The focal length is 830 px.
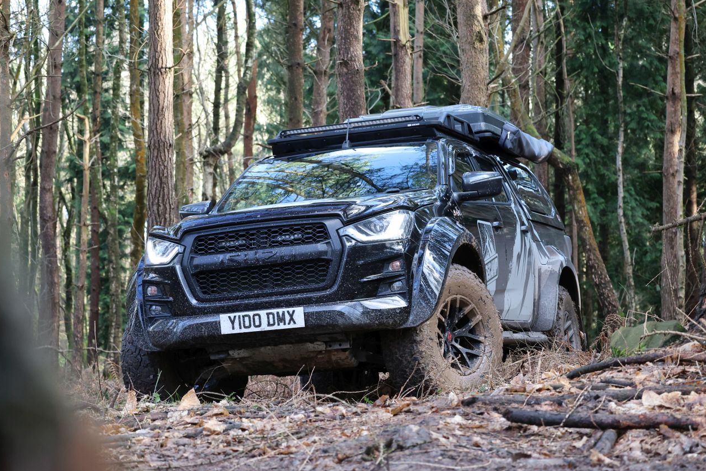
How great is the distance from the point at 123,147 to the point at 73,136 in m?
4.44

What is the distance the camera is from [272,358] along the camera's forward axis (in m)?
5.48

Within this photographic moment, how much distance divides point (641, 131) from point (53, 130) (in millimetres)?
17491

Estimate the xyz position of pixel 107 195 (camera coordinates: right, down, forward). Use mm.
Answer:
(-7809, -1259, 26287)

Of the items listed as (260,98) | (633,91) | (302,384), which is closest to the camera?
(302,384)

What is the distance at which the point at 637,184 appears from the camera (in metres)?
26.7

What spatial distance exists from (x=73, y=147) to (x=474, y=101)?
651 inches

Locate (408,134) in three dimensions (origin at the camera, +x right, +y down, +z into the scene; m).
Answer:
(0.47, -0.85, 7.00)

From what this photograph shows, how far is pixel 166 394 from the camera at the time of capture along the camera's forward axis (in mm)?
5899

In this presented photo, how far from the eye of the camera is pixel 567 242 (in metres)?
9.33

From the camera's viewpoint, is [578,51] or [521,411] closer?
[521,411]

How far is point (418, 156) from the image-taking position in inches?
261

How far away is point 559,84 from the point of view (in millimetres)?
26839

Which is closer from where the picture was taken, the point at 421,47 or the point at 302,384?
the point at 302,384

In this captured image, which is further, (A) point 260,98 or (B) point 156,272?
(A) point 260,98

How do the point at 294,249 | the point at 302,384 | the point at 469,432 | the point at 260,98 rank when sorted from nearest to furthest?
1. the point at 469,432
2. the point at 294,249
3. the point at 302,384
4. the point at 260,98

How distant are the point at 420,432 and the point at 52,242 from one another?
18.0 m

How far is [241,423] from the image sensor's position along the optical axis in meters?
4.39

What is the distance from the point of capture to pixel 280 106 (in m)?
34.9

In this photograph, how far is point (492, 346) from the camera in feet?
19.5

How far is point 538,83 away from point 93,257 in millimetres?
15014

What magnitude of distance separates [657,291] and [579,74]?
7.77m

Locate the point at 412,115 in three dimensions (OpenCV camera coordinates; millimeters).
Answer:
(506, -1016, 6976)
